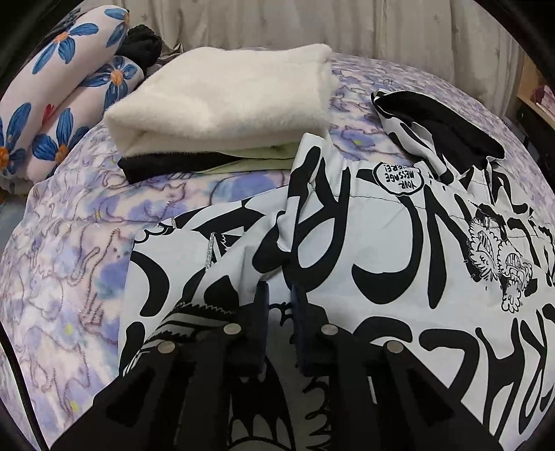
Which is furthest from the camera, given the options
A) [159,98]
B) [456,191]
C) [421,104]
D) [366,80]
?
[366,80]

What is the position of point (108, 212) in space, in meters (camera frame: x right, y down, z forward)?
(-0.187, -0.025, 0.183)

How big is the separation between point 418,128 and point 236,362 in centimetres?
33.2

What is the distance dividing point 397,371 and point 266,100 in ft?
0.64

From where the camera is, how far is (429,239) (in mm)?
128

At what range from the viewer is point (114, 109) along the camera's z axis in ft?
0.51

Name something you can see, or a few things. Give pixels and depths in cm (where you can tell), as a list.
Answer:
- folded cream blanket [225,97]: 17.2 cm
- black garment [167,165]: 21.0 cm
- black-and-white graffiti-print jacket [382,243]: 12.7 cm
- purple cat-print bedspread [69,243]

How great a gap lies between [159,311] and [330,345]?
0.10 meters

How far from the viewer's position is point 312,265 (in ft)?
0.40

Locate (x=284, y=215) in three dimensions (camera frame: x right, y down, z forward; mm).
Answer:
(5, -11, 123)

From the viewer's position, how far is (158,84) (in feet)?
0.65

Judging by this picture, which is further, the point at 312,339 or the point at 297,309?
the point at 297,309

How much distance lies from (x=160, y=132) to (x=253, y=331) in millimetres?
212

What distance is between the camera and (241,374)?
6.1cm

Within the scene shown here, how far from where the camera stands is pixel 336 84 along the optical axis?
0.28m

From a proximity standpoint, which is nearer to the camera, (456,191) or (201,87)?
(456,191)

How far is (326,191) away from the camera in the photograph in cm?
14.9

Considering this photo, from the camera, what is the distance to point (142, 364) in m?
0.05
